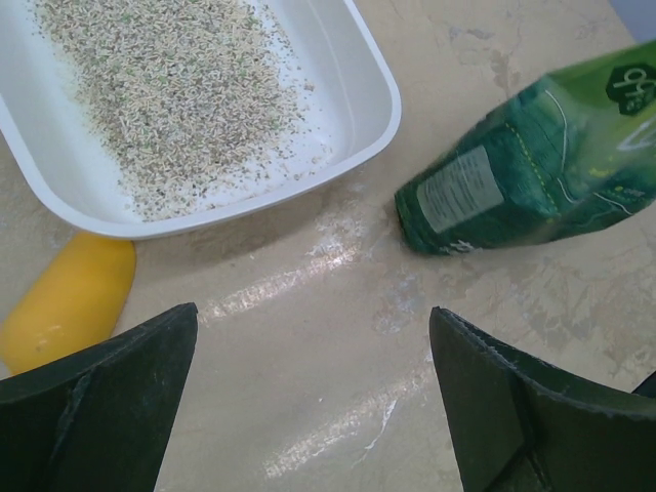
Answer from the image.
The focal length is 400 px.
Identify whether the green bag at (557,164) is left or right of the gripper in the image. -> Right.
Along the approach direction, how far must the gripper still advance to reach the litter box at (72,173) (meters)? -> Around 0.164 m.
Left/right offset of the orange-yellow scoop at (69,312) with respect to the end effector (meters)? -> 0.162 m to the left.
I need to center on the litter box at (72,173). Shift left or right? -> Left.
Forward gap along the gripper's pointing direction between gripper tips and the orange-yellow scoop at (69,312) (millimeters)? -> Around 60 mm.
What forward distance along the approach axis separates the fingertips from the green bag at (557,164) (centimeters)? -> Around 11.2 cm.
